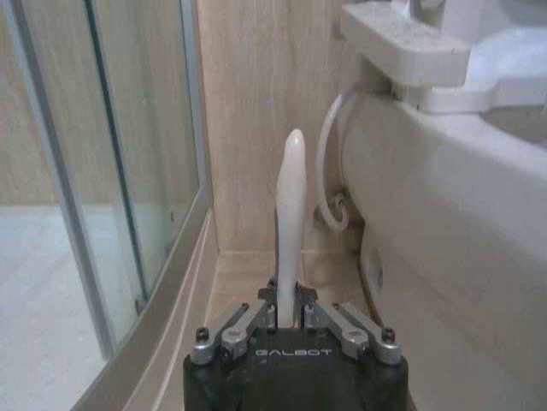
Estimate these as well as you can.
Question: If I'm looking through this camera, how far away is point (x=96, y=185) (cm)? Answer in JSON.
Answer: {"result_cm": 38.1}

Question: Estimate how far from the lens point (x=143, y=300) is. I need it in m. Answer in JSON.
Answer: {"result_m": 0.469}

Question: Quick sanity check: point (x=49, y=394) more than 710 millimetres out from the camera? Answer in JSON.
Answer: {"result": false}

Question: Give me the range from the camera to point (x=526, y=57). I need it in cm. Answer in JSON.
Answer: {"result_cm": 34.3}

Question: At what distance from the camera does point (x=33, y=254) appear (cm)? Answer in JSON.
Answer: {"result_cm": 65.2}

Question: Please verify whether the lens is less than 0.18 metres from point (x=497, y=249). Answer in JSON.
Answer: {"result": false}

